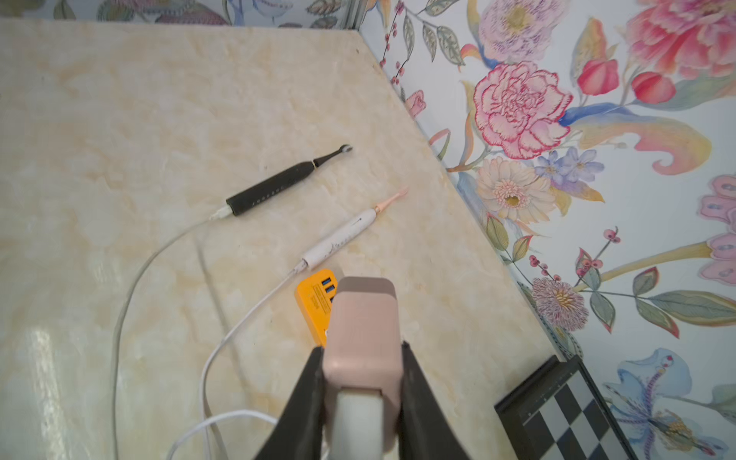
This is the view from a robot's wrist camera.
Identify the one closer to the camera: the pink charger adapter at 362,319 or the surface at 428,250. The pink charger adapter at 362,319.
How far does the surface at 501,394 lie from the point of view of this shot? 0.371 metres.
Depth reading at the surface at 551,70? 0.363 metres.
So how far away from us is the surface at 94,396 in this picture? 0.240 metres.
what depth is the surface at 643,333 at 0.365 metres.
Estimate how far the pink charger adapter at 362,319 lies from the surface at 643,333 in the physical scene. 0.506 metres.
